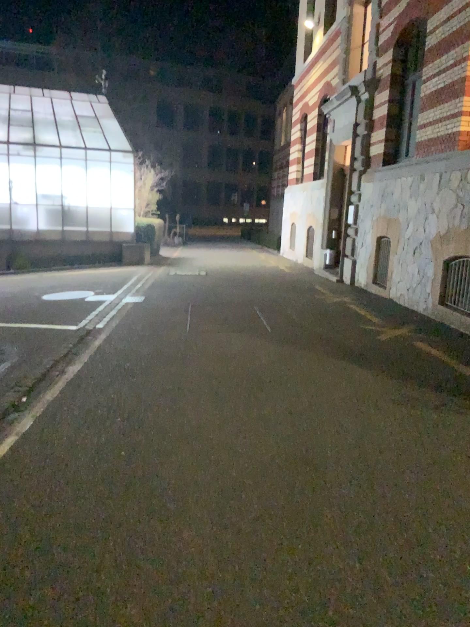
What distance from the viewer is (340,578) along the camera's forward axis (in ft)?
7.24

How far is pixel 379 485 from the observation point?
2992 mm

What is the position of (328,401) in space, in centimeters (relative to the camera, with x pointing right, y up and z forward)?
(78, -79, 433)

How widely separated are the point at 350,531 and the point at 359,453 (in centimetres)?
91

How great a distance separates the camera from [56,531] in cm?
250

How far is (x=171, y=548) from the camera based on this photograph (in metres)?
2.38

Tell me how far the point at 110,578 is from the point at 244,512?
767mm

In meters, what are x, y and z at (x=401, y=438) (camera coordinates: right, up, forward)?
(1.16, -0.92, 3.64)

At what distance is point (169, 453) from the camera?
3.37 meters

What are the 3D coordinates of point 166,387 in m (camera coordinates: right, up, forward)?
(-0.60, -0.71, 4.64)

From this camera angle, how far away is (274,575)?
2.21 m

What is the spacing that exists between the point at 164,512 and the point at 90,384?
2232mm

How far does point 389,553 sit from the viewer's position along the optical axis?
2.38m

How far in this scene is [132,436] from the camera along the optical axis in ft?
11.9

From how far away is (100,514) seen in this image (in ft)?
8.69

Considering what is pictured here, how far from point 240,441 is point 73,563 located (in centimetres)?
150
